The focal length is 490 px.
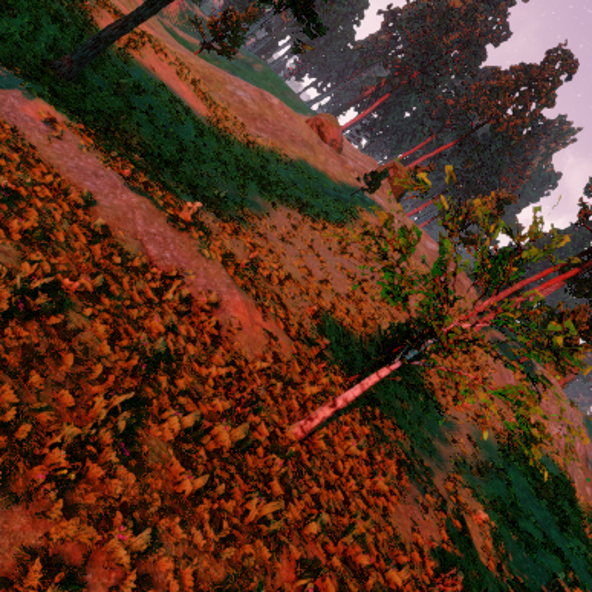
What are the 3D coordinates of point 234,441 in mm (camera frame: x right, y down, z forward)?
(-1015, 2496, 8669)

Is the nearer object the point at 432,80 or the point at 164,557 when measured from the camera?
the point at 164,557

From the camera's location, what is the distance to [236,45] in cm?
4889

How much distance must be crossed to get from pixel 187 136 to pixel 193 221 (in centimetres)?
1191

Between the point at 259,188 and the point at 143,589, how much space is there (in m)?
23.4

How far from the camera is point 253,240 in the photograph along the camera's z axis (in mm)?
20469

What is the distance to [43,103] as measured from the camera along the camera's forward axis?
53.4 ft

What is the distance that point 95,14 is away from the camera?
26005mm

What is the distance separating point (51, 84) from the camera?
19.0 m

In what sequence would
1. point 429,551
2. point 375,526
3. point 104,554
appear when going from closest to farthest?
point 104,554 < point 375,526 < point 429,551

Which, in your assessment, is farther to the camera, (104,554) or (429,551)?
(429,551)

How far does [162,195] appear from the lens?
16.2 meters

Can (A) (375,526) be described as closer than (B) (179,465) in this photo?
No

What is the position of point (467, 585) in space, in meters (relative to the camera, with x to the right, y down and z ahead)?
(4.49, 7.48, 12.58)

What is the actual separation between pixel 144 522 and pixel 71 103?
17902mm

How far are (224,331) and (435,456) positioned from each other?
9546 millimetres

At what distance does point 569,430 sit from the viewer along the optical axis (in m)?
8.85

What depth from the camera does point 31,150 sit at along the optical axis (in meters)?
13.9

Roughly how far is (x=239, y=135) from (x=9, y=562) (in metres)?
33.6

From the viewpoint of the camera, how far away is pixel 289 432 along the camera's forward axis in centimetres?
1118

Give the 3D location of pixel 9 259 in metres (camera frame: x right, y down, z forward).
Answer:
(-4.68, -0.63, 8.54)

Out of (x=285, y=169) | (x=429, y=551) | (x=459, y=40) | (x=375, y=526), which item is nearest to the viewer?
(x=375, y=526)

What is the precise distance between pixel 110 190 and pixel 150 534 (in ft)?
34.2
